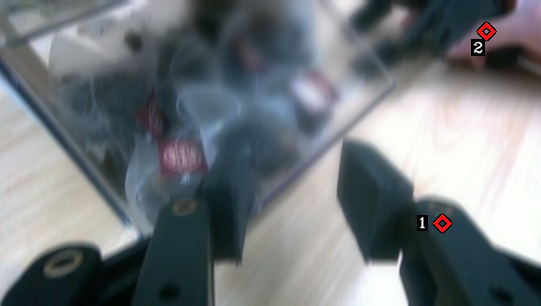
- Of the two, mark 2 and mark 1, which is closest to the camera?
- mark 1
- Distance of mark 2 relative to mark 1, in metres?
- 0.221 m
